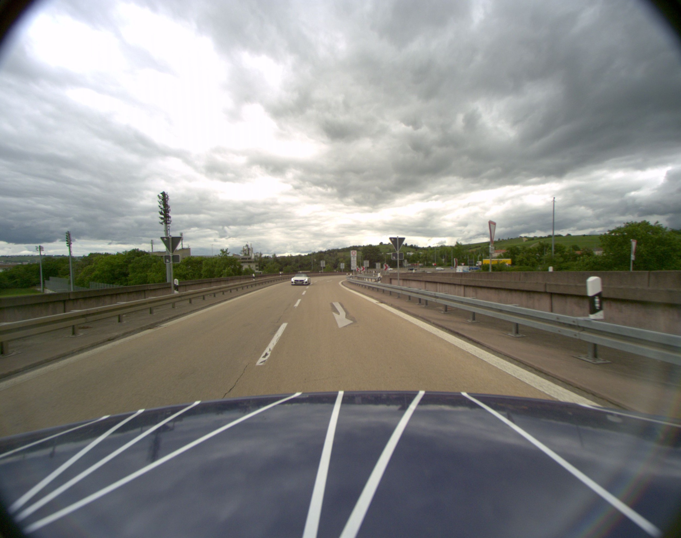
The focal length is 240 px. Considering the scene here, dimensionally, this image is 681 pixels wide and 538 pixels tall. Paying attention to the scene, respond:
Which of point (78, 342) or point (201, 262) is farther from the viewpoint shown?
point (201, 262)

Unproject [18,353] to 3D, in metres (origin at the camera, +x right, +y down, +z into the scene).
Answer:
(-6.82, 1.73, 5.04)

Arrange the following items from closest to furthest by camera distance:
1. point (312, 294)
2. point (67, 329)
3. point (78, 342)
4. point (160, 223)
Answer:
1. point (67, 329)
2. point (78, 342)
3. point (312, 294)
4. point (160, 223)

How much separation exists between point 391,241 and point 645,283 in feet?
26.0

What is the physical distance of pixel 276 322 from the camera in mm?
7754

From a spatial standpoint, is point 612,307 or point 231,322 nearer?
point 612,307

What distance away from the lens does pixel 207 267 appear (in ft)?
137

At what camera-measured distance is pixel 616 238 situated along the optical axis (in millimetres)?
50620

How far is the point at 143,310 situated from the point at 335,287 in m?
16.7

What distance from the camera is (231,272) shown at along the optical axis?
41458mm

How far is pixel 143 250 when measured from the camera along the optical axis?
2672 inches

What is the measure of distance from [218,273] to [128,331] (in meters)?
38.4

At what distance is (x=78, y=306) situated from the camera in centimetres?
686

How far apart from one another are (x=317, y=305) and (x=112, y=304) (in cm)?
733

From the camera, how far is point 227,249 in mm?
45169

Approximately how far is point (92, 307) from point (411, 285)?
12417 mm

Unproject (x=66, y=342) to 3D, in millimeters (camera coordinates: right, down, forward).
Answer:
(-6627, 1707, 5744)

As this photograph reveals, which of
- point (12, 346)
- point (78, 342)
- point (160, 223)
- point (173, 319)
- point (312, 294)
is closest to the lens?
point (12, 346)

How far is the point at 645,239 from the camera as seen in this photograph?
158ft

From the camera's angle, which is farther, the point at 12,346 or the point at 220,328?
the point at 220,328

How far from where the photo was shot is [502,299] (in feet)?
20.7

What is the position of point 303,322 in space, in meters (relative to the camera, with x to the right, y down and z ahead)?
(-1.26, 1.63, 7.73)

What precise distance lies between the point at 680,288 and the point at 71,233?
118 metres
